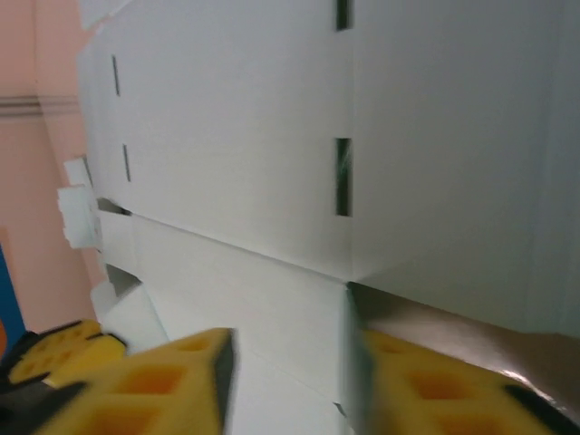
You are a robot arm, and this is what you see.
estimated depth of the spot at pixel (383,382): 0.064 m.
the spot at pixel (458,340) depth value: 0.091 m.
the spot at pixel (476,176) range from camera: 0.070 m.
